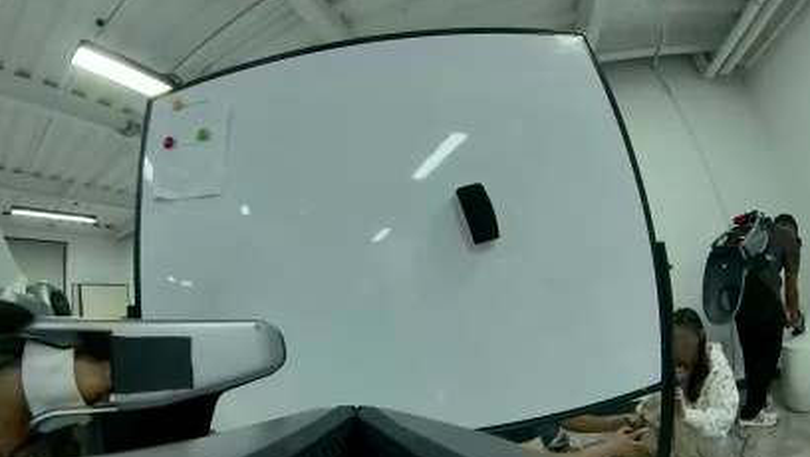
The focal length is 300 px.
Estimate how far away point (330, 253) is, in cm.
52.3
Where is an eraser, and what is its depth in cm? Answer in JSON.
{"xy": [479, 215], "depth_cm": 48.9}
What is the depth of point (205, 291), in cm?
53.4
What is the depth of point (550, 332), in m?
0.48
